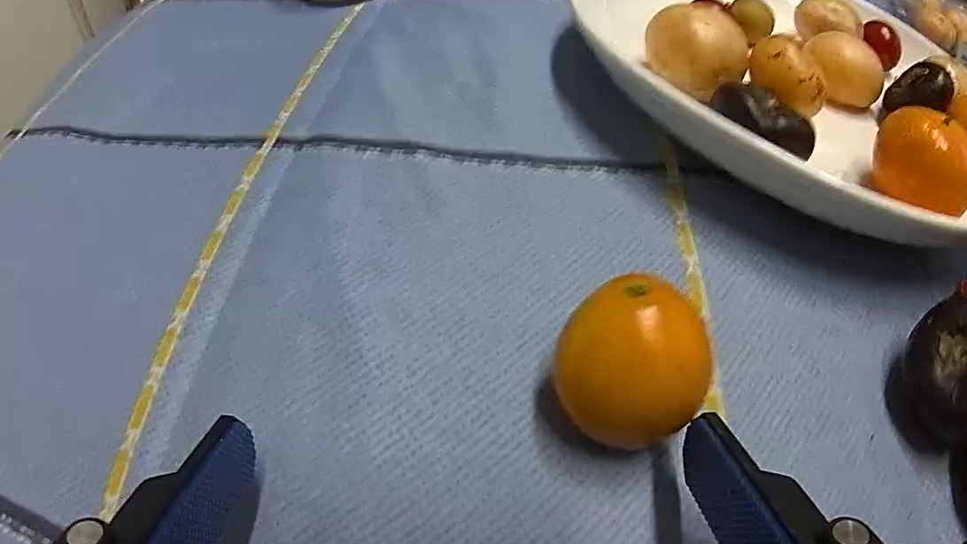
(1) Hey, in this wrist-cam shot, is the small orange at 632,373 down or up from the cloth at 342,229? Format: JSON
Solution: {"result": "down"}
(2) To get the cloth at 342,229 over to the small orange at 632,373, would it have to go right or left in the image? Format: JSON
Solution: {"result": "right"}
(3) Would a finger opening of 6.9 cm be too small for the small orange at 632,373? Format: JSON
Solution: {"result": false}
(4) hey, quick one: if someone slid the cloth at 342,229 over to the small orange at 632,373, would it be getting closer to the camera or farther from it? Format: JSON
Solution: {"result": "closer"}
